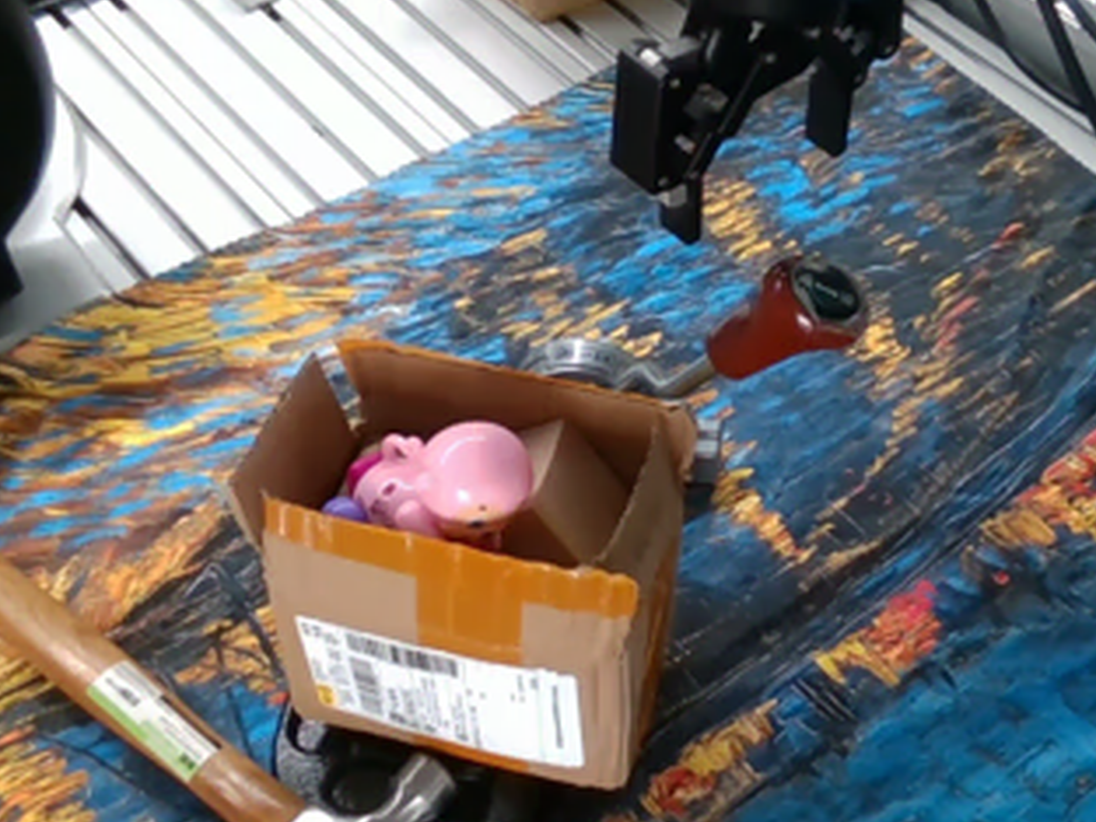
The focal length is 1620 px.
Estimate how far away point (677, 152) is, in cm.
68.2
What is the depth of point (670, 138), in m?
0.661
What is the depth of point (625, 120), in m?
0.664
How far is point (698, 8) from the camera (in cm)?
64.4
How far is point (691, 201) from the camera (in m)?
0.701
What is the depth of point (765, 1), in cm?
62.6
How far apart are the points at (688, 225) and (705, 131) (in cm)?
5.2
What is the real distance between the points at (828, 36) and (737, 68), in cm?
4.5
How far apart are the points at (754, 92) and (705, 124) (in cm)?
2.4
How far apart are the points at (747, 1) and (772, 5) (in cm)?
1.0
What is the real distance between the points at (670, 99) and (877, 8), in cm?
12.3
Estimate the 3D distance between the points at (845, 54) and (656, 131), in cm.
10.3
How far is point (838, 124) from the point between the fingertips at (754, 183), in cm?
4.7
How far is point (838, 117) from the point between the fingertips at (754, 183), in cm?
4.9
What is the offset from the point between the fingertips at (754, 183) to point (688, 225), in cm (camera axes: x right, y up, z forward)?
-3.0, -2.5, -3.2
